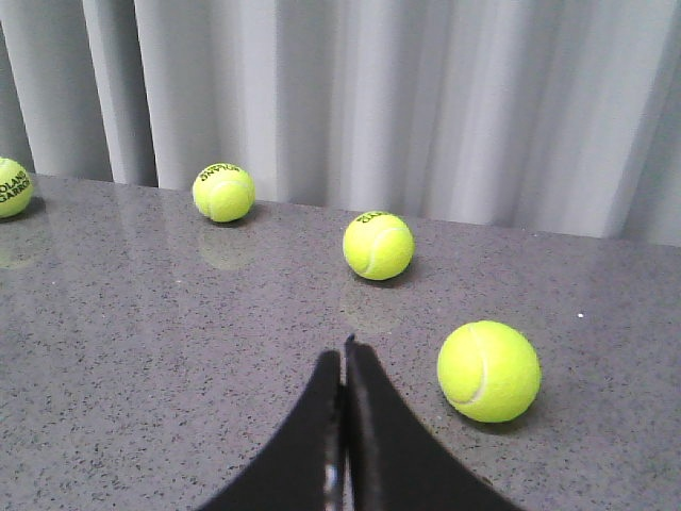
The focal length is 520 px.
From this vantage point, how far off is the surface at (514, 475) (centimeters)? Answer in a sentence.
The surface at (514, 475) is at a depth of 32.3 centimeters.

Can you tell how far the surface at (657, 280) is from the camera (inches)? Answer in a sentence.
From the lens, the surface at (657, 280) is about 21.0 inches away.

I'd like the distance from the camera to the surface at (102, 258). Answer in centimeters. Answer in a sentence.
The range from the camera to the surface at (102, 258) is 52.6 centimeters.

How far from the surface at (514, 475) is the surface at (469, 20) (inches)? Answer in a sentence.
Measured in 3D, the distance from the surface at (469, 20) to the surface at (514, 475) is 17.3 inches.

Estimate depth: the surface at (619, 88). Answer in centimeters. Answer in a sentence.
Seen from the camera, the surface at (619, 88) lies at a depth of 54.8 centimeters.

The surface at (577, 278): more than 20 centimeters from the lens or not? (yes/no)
Yes

